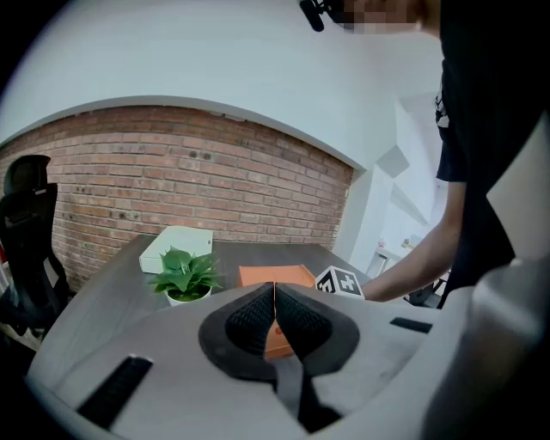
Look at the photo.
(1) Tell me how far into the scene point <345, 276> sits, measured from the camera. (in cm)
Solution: 22.7 cm
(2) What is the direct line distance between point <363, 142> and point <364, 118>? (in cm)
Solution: 21.1 cm
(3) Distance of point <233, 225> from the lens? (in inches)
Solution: 29.0 in
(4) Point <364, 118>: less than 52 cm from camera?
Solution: nope
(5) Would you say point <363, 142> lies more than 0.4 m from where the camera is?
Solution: yep
